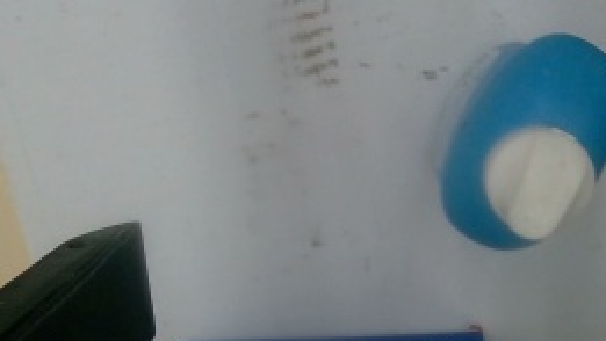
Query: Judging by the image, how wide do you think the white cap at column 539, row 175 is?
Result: The white cap at column 539, row 175: about 3.2 centimetres.
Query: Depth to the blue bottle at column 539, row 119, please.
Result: The camera is 16.7 centimetres from the blue bottle at column 539, row 119.
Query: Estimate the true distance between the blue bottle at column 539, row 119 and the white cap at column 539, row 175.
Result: Best guess: 2.7 centimetres.
